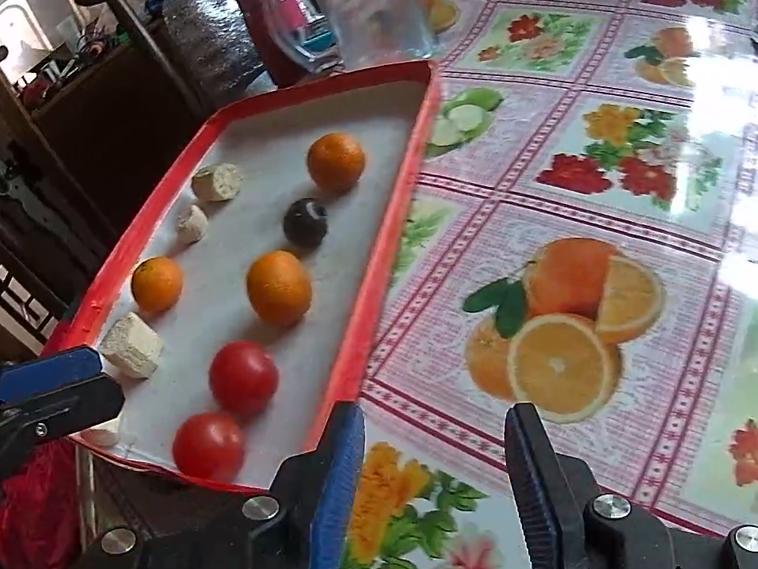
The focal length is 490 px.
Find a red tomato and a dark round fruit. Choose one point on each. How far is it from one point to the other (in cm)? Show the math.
Red tomato: at (243, 372), depth ≈ 19.0 cm
Dark round fruit: at (305, 225), depth ≈ 25.5 cm
Offset in the image plane ≈ 6.9 cm
Depth offset = 25.5 - 19.0 = 6.5 cm
Straight-line distance = √(offset in the image plane² + depth offset²) = √(6.9² + 6.5²) = 9.5 cm
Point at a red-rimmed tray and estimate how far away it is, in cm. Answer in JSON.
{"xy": [388, 107], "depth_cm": 33.8}
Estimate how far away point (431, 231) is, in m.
0.251
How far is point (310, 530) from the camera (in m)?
0.073
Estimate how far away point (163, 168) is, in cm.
109.8
